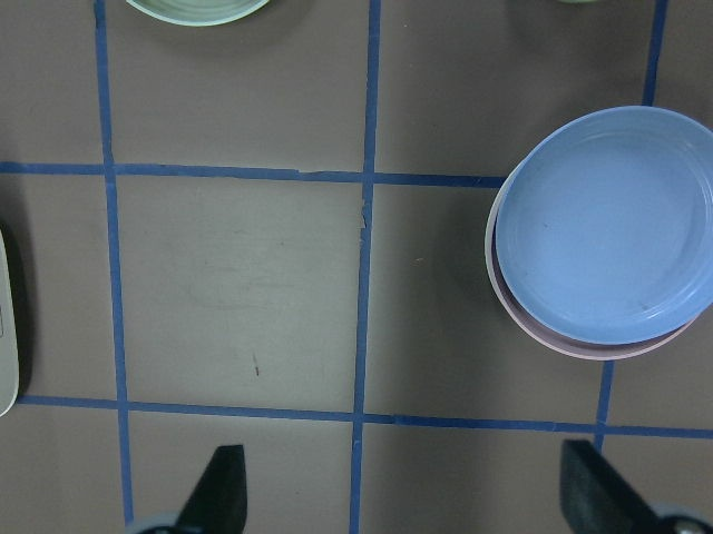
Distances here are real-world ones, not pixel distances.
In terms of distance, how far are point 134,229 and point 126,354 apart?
0.128 m

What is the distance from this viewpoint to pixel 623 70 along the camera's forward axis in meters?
0.452

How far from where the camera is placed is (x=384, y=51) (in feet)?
1.490

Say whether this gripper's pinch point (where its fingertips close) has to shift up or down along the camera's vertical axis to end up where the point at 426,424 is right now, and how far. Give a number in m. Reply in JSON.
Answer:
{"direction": "down", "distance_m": 0.102}

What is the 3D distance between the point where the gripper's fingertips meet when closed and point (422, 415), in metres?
0.373

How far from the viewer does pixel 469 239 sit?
48.5 cm

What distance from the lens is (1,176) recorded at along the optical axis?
489 millimetres

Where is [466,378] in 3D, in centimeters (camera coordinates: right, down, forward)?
(10.4, 11.2, 51.0)

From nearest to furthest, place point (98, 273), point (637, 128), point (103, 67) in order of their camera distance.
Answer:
point (637, 128) → point (103, 67) → point (98, 273)

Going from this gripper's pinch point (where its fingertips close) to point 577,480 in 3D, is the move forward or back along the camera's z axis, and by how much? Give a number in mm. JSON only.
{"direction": "back", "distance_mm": 26}

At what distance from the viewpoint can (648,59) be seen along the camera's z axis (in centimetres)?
44.9

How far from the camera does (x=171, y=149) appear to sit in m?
0.478

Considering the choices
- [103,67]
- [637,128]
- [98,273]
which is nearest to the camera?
[637,128]

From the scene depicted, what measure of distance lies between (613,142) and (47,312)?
21.95 inches

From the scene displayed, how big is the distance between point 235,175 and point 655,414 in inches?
18.59

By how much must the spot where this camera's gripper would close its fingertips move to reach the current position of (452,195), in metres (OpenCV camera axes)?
(0.073, -0.124, 0.317)

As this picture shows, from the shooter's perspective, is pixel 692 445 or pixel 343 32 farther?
pixel 692 445

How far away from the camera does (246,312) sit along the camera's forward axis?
1.658 ft

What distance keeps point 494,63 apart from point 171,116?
0.295 meters

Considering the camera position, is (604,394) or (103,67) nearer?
(103,67)

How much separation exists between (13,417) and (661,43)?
725 millimetres

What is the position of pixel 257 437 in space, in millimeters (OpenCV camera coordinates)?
(-106, 177, 530)

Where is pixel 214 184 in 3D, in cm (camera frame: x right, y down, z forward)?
(-13.8, -7.7, 48.3)

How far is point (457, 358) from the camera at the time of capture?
50.7 centimetres

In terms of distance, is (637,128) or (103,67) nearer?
(637,128)

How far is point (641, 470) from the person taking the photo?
52.2 cm

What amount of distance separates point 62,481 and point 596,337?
22.28 inches
